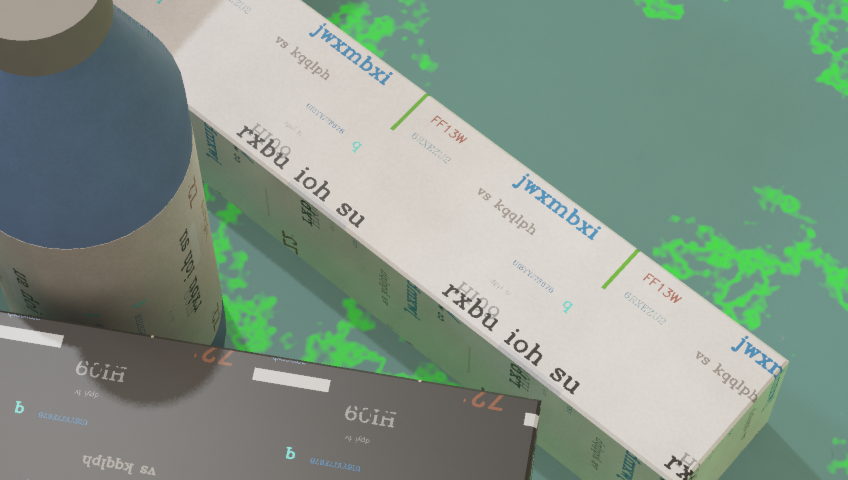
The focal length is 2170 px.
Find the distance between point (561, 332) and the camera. 20.8 inches
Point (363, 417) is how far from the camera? 18.7 inches
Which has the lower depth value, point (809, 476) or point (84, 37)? point (84, 37)
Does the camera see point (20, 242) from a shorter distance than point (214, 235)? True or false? true
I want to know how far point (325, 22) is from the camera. 22.5 inches
